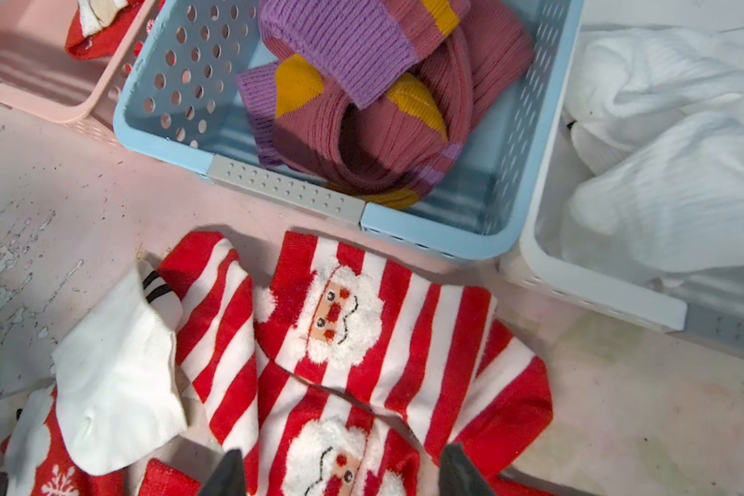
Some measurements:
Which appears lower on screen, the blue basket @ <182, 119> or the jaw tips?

the jaw tips

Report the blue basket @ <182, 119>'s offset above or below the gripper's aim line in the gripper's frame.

2.8 centimeters up

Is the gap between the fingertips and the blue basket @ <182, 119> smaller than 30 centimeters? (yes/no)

yes

